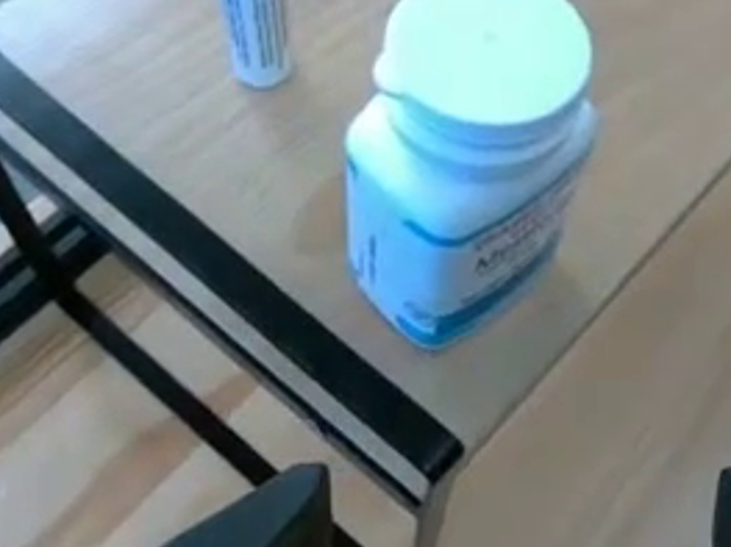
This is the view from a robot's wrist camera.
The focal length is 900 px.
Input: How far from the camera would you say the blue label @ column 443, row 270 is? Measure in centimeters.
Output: I'd estimate 19.3 cm.
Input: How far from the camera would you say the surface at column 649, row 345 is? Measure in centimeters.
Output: I'd estimate 39.1 cm.
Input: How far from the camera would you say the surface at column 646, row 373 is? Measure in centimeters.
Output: I'd estimate 38.5 cm.
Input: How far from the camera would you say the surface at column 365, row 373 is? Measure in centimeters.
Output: I'd estimate 19.2 cm.
